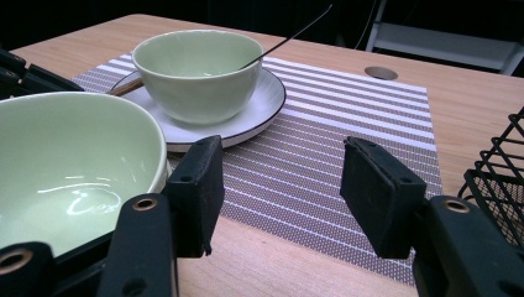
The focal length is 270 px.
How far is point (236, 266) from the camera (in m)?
0.169
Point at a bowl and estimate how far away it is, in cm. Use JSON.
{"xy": [189, 62], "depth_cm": 30.5}
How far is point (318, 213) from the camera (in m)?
0.203
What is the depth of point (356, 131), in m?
0.286
